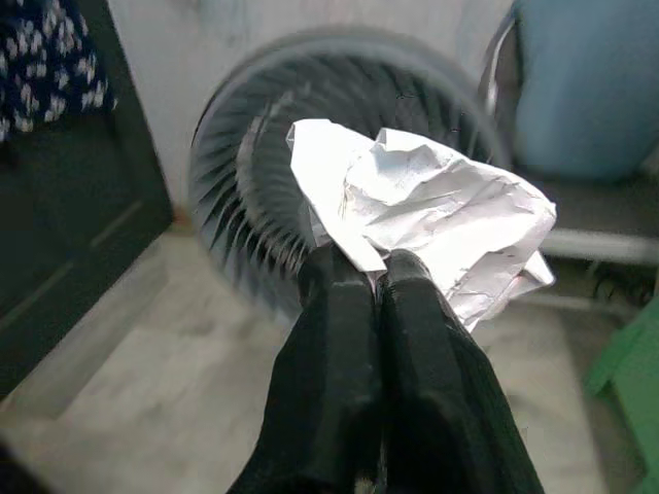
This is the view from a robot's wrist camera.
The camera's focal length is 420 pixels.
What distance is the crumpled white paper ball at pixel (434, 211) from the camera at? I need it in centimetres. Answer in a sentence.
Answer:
Looking through the camera, the crumpled white paper ball at pixel (434, 211) is about 11.0 cm away.
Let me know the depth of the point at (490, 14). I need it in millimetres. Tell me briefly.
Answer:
The point at (490, 14) is at a depth of 898 mm.
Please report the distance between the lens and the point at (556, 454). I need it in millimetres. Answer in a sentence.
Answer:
The point at (556, 454) appears at a camera distance of 817 mm.
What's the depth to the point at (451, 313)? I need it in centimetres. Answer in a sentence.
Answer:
Looking through the camera, the point at (451, 313) is about 7.1 cm away.
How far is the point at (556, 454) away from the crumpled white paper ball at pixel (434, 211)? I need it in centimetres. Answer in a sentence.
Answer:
The estimated distance from the crumpled white paper ball at pixel (434, 211) to the point at (556, 454) is 92.0 cm.
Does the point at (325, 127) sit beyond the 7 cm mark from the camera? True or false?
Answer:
true
